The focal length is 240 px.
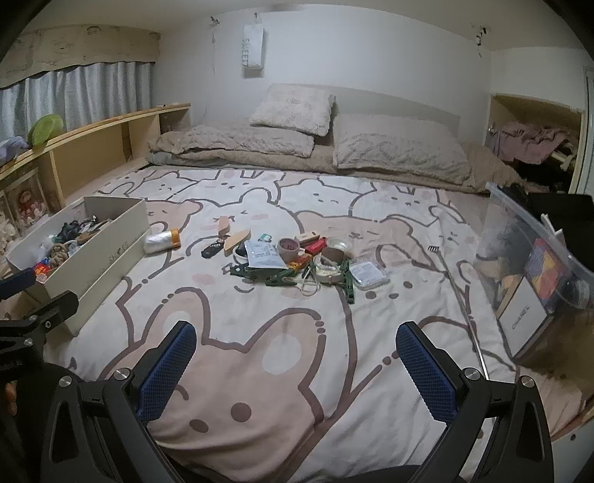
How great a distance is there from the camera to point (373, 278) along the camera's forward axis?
16.09 inches

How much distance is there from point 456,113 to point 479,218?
89.5cm

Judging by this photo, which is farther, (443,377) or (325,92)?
(325,92)

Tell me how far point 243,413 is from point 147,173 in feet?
3.555

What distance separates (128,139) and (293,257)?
1361 mm

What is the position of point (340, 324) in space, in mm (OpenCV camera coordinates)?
(62, 119, 323)

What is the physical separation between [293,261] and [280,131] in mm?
821

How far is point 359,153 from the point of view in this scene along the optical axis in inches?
36.95

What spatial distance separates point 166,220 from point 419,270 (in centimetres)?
65.0

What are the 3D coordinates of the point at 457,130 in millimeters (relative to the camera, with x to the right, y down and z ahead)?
(1009, -721, 1122)

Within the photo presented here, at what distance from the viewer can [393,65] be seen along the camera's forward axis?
999mm

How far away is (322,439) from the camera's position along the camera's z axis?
0.183 m

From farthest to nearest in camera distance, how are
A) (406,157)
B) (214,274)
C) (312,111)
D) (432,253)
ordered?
(312,111), (406,157), (432,253), (214,274)

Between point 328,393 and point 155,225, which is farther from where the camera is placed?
point 155,225

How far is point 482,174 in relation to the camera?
2.809 feet

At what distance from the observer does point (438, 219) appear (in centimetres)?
62.2

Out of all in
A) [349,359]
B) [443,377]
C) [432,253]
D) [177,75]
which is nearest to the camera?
[443,377]

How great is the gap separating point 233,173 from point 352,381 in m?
0.853

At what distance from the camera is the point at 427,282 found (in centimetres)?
40.1

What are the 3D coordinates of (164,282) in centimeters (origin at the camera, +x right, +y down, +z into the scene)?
(-24.5, 7.2, 38.4)

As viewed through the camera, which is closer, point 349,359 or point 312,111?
point 349,359

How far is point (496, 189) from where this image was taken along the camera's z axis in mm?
359

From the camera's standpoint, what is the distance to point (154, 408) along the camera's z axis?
0.057 m
